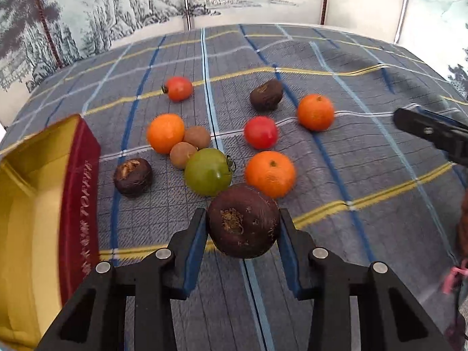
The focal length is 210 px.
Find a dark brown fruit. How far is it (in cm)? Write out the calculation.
Location: (242, 215)
Edges: (210, 204), (274, 241)
Apparent size = √((274 − 210)² + (241 − 204)²) = 74 px
Actual size ≈ 3.8 cm
Distance = focal length × actual size / apparent size = 210 × 3.8 / 74 = 10.8 cm
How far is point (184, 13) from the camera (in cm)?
53.8
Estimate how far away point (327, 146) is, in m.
0.20
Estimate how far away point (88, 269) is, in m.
0.10
